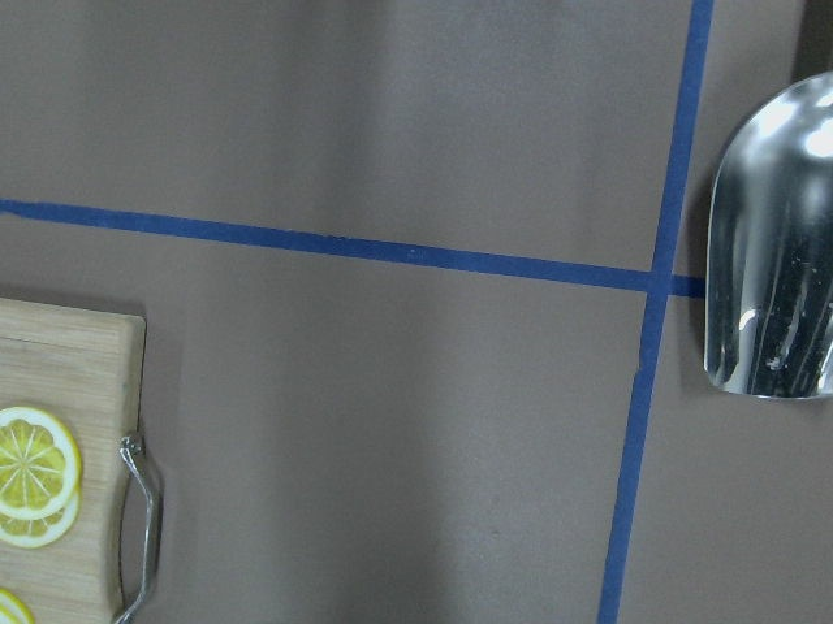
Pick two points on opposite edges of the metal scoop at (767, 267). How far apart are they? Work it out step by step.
Physical size ≈ 13.3 cm
Opposite edges: (767, 102), (767, 397)
Size in pixels = 397 - 102 = 295 px
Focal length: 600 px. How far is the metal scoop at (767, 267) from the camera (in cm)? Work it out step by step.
Distance from the camera = focal length × physical size / size in pixels = 600 × 13.3 / 295 = 27.1 cm
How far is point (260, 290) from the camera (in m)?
0.310
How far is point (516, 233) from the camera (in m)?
0.295
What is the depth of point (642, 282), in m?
0.291
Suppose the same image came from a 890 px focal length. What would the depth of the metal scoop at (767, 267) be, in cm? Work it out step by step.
Distance from the camera = focal length × physical size / size in pixels = 890 × 13.3 / 295 = 40.1 cm
